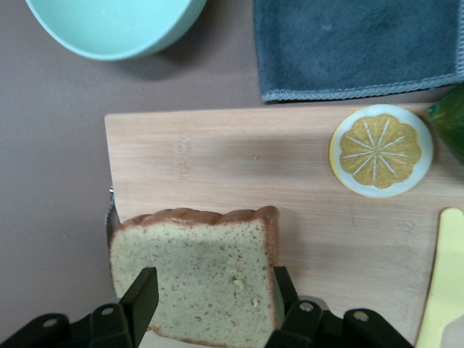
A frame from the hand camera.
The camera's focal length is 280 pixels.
Relative to the jaws and in their own frame, the mint bowl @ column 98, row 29 is 85 mm to the left, 159 mm up and 54 mm forward.
In the pointing direction, the distance still to close between the jaws and the plain light-brown bread slice is 46 mm.
To be in line with the plain light-brown bread slice, the fingertips should slide 4 mm to the left.
